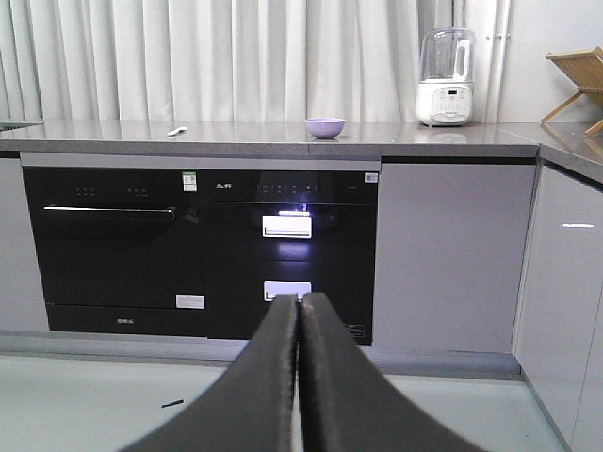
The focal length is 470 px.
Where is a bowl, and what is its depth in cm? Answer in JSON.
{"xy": [327, 127], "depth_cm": 148.3}
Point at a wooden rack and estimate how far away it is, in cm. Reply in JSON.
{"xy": [586, 70], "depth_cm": 167.1}
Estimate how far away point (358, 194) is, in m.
1.491
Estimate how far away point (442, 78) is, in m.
1.859
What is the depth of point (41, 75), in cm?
213.8
